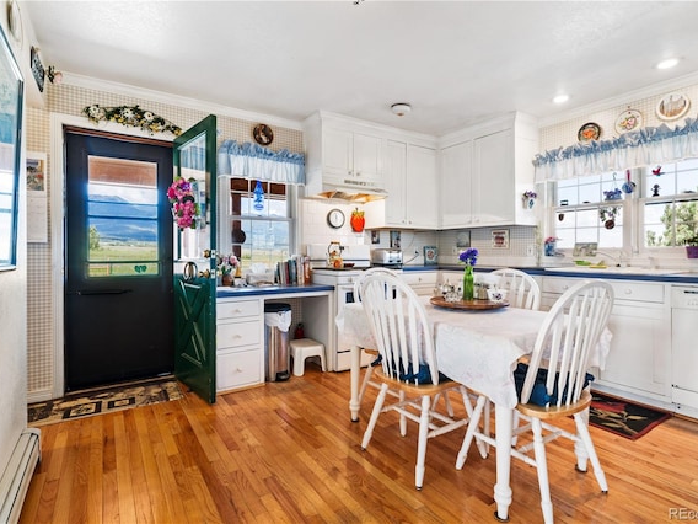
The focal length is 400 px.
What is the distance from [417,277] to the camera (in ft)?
14.7

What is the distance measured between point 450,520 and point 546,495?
0.41 meters

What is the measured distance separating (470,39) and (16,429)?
11.1ft

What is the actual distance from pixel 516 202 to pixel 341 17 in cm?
254

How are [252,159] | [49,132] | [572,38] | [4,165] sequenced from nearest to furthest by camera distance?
1. [4,165]
2. [572,38]
3. [49,132]
4. [252,159]

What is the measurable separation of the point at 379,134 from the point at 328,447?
10.8 ft

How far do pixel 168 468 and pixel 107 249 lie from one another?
6.87 feet

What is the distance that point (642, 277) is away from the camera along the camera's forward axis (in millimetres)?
2865

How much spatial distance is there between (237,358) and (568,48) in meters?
3.36

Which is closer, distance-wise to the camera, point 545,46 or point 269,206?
point 545,46

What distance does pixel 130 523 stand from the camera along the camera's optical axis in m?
1.69

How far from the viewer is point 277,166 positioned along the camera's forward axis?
4.01 meters

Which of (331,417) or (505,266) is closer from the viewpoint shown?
(331,417)

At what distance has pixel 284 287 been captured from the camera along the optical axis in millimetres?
3686

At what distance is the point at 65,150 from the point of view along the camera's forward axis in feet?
10.6

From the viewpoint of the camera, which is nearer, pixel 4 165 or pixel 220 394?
pixel 4 165

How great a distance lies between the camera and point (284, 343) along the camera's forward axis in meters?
3.57

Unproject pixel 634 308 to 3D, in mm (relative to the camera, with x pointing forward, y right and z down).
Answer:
(2929, 2138, 345)

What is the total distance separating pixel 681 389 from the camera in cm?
270

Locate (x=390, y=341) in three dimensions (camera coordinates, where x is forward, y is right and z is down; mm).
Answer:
(2087, 218, 418)

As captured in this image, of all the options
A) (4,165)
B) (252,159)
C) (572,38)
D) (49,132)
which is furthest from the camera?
(252,159)

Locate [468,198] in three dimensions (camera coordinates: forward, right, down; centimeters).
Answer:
(449, 137, -72)

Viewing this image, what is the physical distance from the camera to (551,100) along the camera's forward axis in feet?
11.9
